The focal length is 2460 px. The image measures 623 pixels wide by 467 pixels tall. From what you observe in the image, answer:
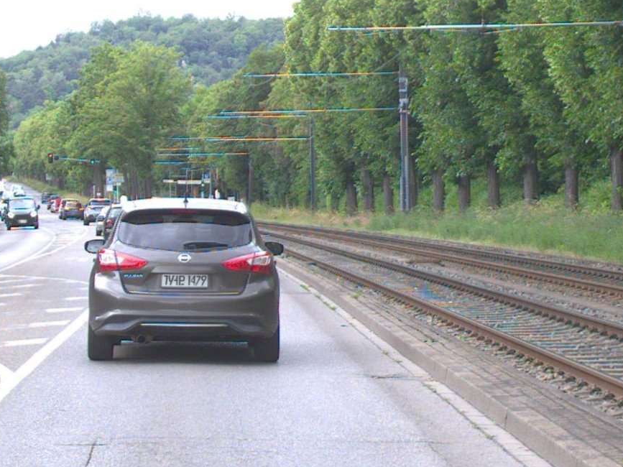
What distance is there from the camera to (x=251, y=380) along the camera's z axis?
67.2 feet

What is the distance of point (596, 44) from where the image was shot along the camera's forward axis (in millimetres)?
72960

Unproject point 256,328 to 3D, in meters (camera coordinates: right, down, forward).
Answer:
(-0.49, 0.83, 21.64)

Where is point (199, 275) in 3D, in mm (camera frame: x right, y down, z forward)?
(-981, 369, 21588)

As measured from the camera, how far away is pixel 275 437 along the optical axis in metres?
15.7

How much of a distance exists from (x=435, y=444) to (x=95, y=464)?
8.15ft

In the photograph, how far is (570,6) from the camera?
244ft

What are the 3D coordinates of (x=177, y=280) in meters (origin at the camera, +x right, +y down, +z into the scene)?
(-1.18, 0.41, 21.60)

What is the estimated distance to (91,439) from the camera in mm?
15448

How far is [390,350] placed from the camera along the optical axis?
2505 cm

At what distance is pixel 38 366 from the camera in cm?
2171

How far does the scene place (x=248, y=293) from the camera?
2168 cm

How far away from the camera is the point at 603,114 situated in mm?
76022
